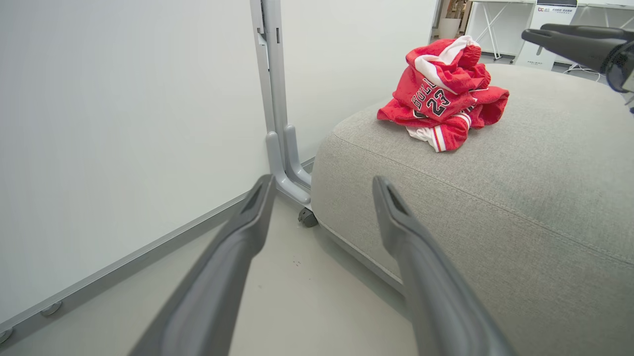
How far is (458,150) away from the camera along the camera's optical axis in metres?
0.374

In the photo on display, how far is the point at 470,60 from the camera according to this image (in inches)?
15.34

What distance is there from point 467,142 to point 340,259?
15.40 inches

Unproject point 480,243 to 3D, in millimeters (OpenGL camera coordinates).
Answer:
(212, -94, -311)

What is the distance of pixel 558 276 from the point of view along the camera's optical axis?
262mm

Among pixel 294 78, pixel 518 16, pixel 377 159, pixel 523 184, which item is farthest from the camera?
pixel 518 16

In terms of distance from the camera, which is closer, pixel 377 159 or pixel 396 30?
pixel 377 159

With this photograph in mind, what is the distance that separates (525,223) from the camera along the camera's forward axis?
28.7 centimetres

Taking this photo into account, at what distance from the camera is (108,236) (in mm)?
476

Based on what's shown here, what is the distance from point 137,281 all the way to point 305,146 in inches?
22.61

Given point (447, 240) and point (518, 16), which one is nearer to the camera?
point (447, 240)

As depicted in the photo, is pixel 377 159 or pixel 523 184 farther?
pixel 377 159

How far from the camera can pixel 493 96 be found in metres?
0.378

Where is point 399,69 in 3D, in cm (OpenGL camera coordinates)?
(35.7, 44.2, -105.3)

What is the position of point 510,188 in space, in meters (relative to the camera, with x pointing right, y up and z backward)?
(0.253, -0.022, -0.312)

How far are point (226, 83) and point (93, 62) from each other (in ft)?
0.761

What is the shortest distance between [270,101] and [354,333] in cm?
56.9

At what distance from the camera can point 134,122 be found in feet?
1.438

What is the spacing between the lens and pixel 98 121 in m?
0.398

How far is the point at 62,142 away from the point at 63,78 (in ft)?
0.330

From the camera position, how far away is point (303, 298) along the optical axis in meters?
0.523

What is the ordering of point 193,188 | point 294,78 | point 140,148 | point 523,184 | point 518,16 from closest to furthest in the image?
1. point 523,184
2. point 140,148
3. point 193,188
4. point 294,78
5. point 518,16

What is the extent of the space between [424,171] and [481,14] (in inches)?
142.06
